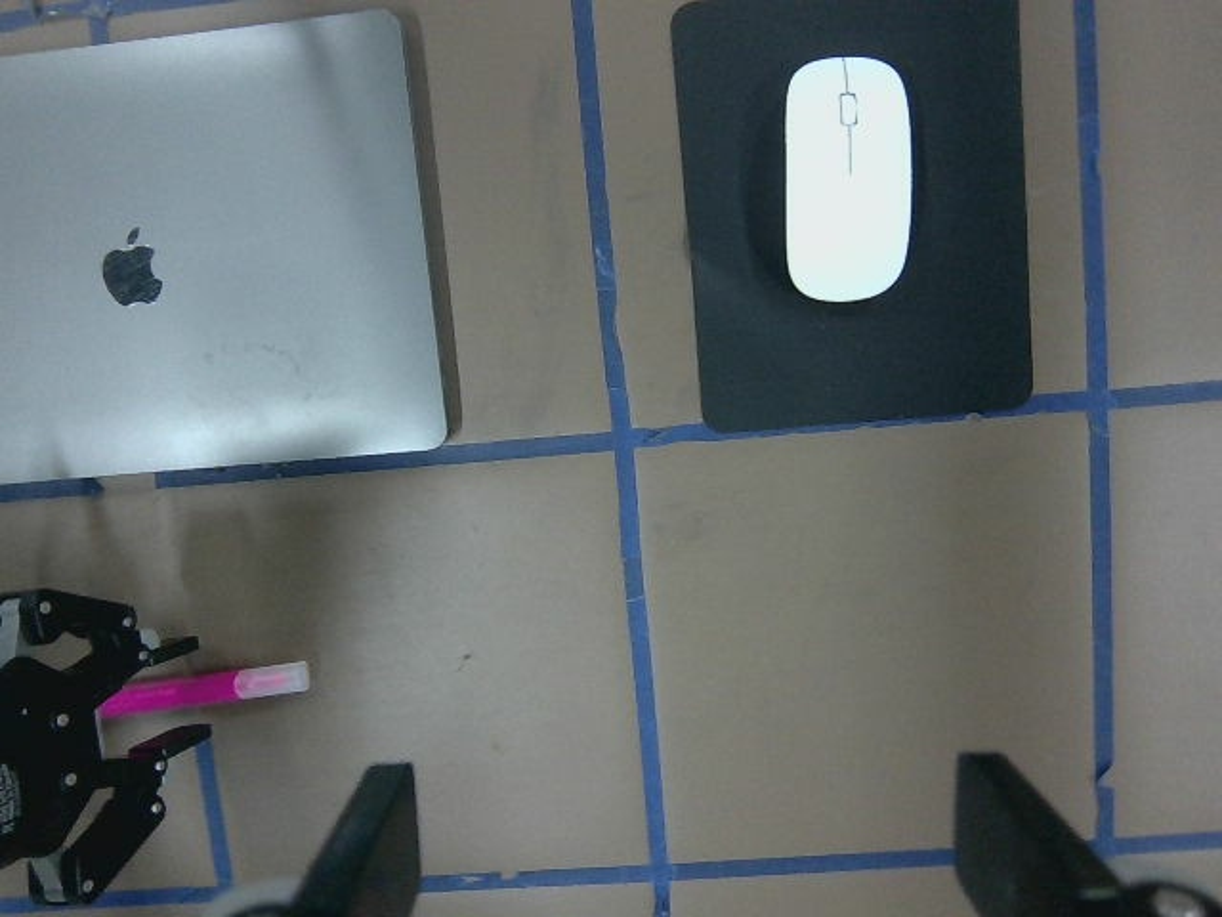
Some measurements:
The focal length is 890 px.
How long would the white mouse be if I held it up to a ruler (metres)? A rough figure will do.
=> 0.11 m
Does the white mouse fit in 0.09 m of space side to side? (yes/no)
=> Yes
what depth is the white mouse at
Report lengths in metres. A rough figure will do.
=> 0.41 m
